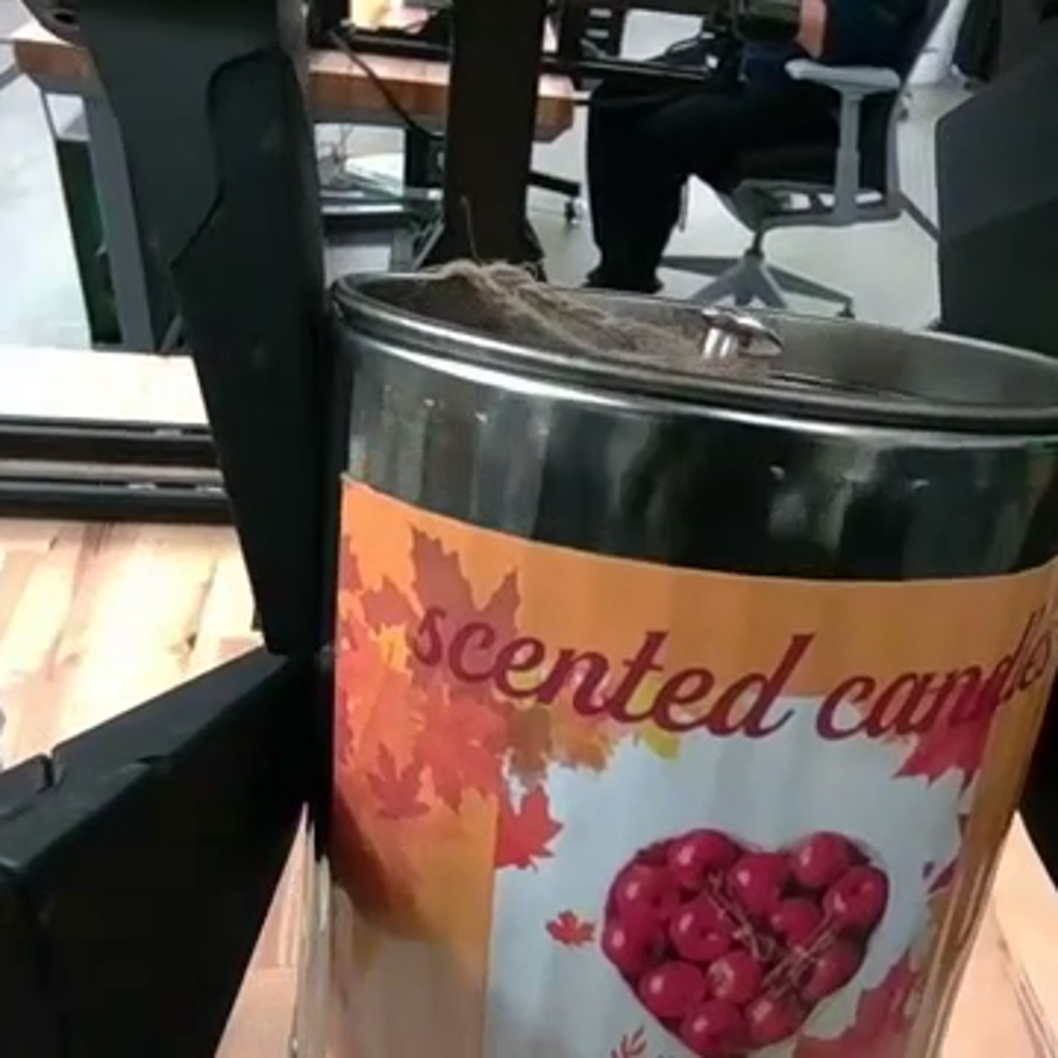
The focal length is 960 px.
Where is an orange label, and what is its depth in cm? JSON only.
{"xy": [680, 762], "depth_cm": 6.9}
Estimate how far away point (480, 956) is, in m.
0.08
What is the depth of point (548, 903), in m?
0.07
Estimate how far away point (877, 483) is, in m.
0.06
